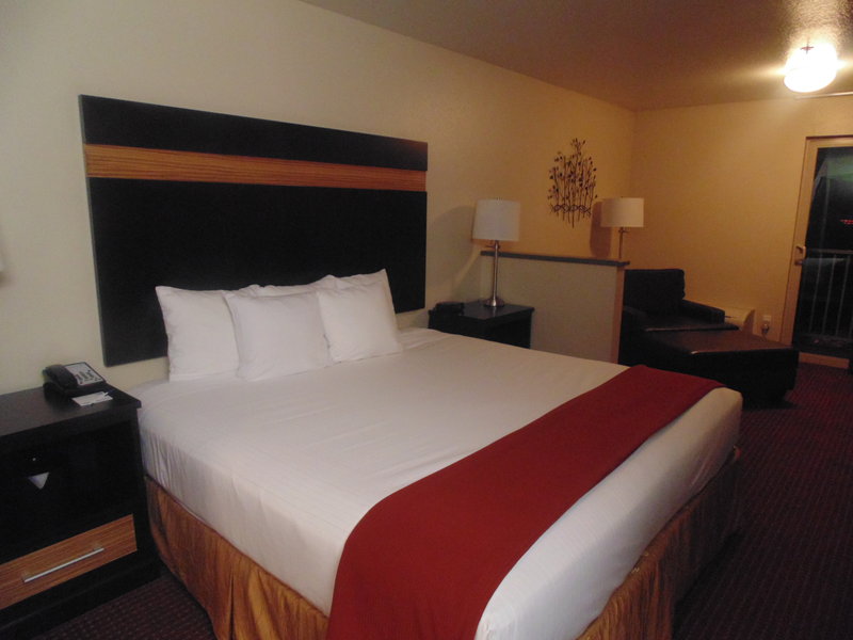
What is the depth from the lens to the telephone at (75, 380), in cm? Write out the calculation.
Opposite edges: (44, 385), (104, 378)
Real span across the view ≈ 23.9 cm
Span in pixels = √((104 - 44)² + (385 - 378)²) = 60 px
Focal length ≈ 540 px
Depth = focal length × real span / span in pixels = 540 × 23.9 / 60 = 215.1 cm
